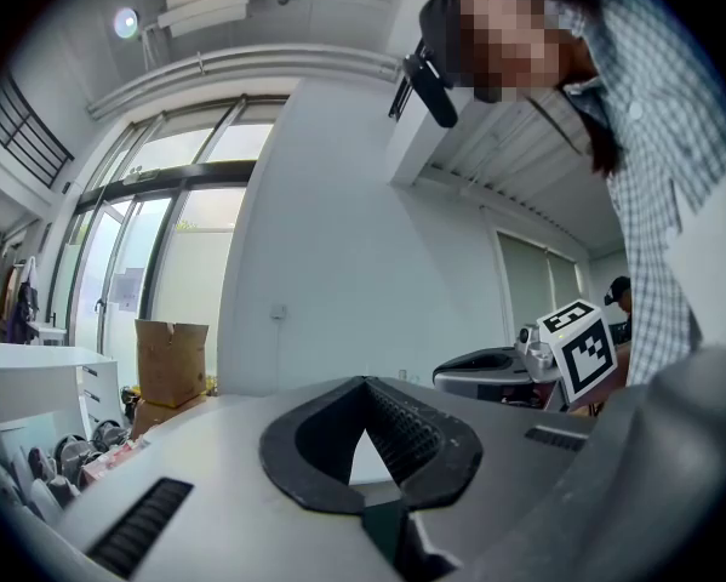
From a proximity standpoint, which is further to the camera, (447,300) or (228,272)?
(447,300)

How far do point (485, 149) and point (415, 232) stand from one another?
104.4 centimetres

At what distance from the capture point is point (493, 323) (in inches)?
55.31

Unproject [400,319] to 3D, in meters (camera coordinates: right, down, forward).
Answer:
(0.251, 0.190, 1.200)

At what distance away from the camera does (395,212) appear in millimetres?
1373

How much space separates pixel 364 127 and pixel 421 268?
5.300 feet

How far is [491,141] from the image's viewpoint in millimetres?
1101

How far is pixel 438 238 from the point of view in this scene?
4.668 feet

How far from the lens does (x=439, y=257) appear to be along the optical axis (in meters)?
1.385

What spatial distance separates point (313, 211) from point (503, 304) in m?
1.826

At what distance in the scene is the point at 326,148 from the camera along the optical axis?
1369mm

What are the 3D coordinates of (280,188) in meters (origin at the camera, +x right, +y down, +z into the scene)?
(-0.613, -0.768, 1.194)

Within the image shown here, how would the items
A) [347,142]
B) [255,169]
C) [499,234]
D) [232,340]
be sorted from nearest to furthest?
[232,340], [255,169], [347,142], [499,234]

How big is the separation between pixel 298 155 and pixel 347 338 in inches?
59.69

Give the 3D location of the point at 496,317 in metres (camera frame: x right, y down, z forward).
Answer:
(1.191, 0.232, 1.426)

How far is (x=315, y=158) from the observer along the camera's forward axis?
4.333 ft

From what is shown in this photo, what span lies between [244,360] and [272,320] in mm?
295

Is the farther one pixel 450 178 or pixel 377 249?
pixel 450 178

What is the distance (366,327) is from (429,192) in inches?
53.15

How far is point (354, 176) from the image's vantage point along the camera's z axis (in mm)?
1362

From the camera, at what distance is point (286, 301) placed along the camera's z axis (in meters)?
1.055

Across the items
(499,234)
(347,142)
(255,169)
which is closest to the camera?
(255,169)

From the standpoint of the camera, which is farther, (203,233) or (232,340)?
(203,233)
